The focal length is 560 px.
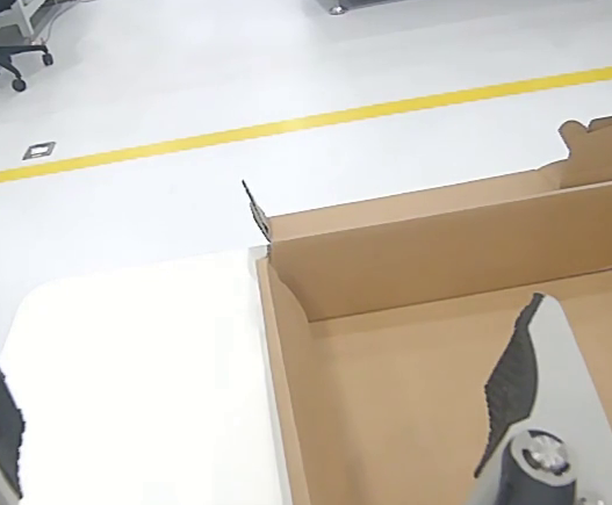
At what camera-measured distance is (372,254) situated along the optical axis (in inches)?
15.82

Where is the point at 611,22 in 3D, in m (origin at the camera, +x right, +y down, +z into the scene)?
(1.299, -0.981, 2.517)

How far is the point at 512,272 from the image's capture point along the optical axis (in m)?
0.418

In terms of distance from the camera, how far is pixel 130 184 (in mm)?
1928

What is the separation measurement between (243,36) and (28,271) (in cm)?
180.3

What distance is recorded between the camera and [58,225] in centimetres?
177.7

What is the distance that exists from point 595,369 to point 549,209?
11.2cm

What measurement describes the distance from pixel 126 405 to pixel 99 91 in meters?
2.521

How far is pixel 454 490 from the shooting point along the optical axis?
30.5 cm

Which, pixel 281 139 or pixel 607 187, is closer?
pixel 607 187

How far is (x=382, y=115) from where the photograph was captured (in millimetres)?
2110

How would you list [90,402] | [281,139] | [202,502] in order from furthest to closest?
[281,139] > [90,402] > [202,502]

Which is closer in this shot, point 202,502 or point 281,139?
point 202,502

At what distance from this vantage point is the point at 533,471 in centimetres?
8.0

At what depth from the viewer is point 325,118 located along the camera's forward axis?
83.92 inches

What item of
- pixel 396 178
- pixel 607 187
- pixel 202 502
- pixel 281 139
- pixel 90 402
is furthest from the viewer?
pixel 281 139

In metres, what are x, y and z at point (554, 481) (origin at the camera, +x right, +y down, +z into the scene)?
(0.034, 0.032, 0.080)

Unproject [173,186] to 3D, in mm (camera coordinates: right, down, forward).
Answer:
(-456, -230, 1893)

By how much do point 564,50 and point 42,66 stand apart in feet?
8.389

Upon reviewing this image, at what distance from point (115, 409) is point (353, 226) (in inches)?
8.19

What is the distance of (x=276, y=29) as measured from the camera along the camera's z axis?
9.462ft

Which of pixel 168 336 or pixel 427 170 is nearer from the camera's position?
pixel 168 336

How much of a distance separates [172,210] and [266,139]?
48.5cm
